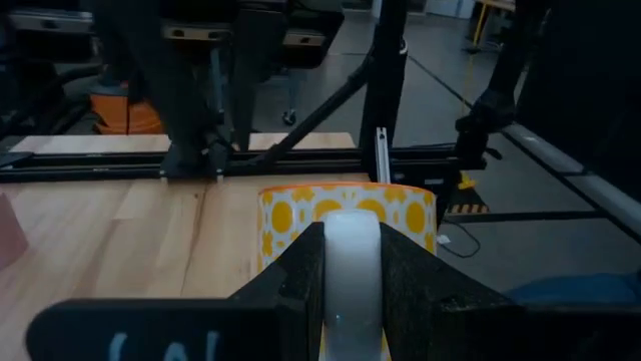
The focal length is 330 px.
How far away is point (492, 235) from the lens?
72.67 inches

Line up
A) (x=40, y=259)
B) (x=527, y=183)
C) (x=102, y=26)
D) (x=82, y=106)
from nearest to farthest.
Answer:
(x=102, y=26)
(x=40, y=259)
(x=527, y=183)
(x=82, y=106)

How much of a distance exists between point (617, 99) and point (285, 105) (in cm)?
253.4

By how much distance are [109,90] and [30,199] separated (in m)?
1.917

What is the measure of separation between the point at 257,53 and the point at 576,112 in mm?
3138

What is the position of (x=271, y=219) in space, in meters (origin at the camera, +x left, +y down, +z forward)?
(0.022, 0.016, 0.142)

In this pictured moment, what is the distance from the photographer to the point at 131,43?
162 mm

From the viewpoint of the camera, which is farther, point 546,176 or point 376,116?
point 546,176

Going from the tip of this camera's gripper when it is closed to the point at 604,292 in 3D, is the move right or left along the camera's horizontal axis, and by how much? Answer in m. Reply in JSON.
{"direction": "right", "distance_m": 0.479}

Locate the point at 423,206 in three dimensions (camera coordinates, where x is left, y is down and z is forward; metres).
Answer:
(-0.043, 0.010, 0.137)

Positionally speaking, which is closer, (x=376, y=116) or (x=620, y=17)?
(x=376, y=116)

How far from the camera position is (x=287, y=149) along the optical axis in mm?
685

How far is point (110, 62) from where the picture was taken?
175mm

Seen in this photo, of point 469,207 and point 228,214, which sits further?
point 469,207

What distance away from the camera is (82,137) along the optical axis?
742mm

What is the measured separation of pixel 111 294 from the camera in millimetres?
429

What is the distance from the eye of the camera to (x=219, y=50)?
201 mm

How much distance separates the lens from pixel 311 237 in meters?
0.092

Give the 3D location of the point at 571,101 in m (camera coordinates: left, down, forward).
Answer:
(-1.990, -0.652, 2.562)

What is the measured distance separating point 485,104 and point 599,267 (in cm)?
164.7

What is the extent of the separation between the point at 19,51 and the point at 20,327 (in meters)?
0.384

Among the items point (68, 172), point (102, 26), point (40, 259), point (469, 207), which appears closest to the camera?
point (102, 26)

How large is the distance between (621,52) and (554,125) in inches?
26.91

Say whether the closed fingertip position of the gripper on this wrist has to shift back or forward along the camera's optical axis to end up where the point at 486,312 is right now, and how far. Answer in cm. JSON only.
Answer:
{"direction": "back", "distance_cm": 6.4}

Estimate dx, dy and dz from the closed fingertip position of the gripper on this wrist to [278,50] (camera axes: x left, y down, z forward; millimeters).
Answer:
(37, -101, 89)

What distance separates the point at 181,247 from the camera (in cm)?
50.6

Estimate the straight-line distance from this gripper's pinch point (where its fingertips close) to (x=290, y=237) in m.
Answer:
0.035
